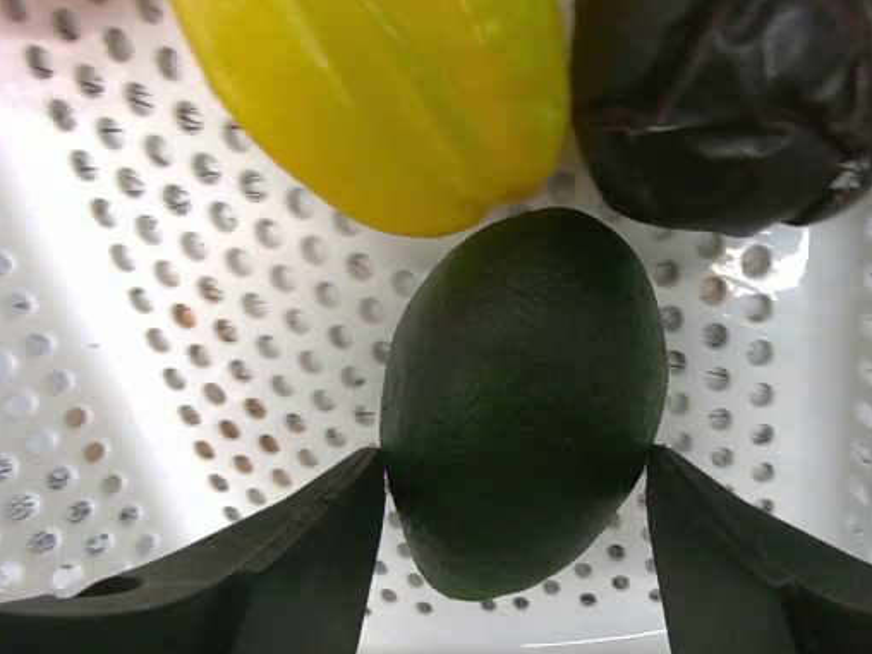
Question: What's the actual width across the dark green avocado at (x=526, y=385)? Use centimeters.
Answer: 5.8 cm

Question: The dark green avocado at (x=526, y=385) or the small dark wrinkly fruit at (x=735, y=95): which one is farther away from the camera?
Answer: the dark green avocado

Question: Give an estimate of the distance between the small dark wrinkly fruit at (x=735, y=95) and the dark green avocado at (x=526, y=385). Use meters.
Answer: 0.056 m

